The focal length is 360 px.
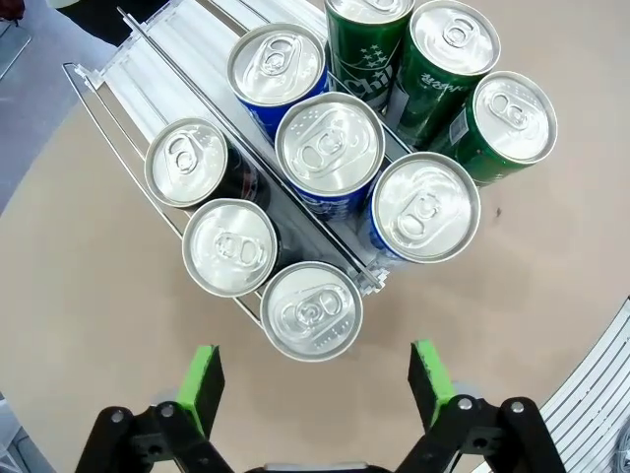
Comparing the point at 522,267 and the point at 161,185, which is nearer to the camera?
the point at 161,185

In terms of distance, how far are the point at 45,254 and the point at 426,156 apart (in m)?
0.407

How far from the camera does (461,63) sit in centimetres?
15.8

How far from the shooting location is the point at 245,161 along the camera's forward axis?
228 millimetres

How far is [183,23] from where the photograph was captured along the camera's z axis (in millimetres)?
315

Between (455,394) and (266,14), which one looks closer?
(455,394)

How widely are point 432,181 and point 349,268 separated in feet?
0.490

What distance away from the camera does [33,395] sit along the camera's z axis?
0.323m

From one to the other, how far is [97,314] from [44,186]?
0.170 m

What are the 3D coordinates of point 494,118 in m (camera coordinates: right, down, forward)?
(0.090, -0.060, 0.156)

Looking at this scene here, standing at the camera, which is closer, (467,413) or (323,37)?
(467,413)

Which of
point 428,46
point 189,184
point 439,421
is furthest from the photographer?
point 189,184

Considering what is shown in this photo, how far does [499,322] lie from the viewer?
290mm

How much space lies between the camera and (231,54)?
0.552ft

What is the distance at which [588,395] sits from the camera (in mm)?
276

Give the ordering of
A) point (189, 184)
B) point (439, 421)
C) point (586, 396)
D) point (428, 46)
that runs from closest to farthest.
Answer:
point (439, 421) → point (428, 46) → point (189, 184) → point (586, 396)

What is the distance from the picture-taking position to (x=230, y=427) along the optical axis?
12.00 inches

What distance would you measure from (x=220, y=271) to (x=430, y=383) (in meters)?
0.119

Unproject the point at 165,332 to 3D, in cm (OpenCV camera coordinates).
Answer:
(-14.5, 9.0, 31.2)

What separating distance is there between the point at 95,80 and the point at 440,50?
1.206 ft

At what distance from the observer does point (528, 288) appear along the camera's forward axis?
0.948 feet

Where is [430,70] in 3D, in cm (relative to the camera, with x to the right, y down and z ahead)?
(6.0, -8.8, 16.5)

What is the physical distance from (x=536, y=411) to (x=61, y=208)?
1.438ft
